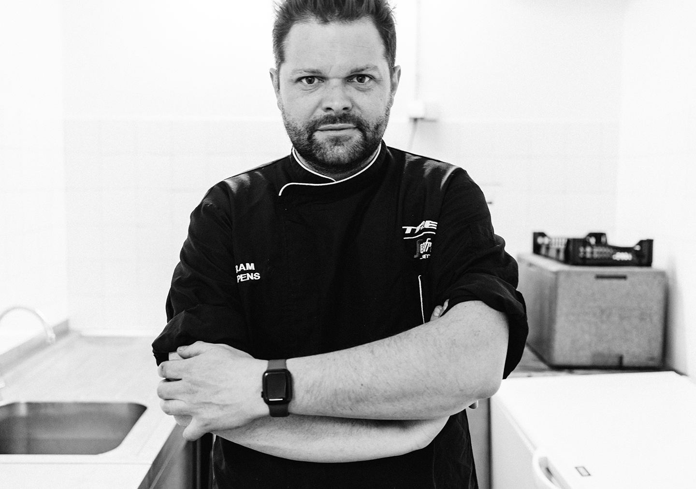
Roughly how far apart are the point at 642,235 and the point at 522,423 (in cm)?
106

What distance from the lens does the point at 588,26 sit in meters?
2.44

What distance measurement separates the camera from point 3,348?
6.55ft

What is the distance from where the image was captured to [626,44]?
2.41 m

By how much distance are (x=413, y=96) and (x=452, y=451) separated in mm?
1658

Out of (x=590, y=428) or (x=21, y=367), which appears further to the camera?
(x=21, y=367)

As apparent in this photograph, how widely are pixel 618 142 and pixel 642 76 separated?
0.28 m

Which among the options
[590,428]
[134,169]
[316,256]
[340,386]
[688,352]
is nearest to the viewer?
[340,386]

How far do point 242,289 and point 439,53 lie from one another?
170 centimetres

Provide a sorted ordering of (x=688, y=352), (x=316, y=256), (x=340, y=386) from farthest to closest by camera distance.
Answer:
(x=688, y=352) → (x=316, y=256) → (x=340, y=386)

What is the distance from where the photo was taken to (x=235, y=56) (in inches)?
95.0

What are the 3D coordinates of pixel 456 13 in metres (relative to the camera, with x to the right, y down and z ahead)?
(0.43, -0.91, 2.45)

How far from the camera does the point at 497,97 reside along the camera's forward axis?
2.46 m

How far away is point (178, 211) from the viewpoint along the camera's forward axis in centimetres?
246

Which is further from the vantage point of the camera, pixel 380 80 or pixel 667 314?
pixel 667 314

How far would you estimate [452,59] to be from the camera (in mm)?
2455

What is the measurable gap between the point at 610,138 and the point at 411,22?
90cm

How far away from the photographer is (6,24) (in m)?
2.02

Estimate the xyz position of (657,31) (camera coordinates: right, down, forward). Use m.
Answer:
(1.07, -0.74, 2.17)

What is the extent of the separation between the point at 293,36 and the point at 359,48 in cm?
12

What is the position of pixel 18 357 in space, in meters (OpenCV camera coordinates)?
(-1.08, 0.37, 2.05)

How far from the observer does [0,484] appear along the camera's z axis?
1.24m

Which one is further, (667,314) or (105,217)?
(105,217)
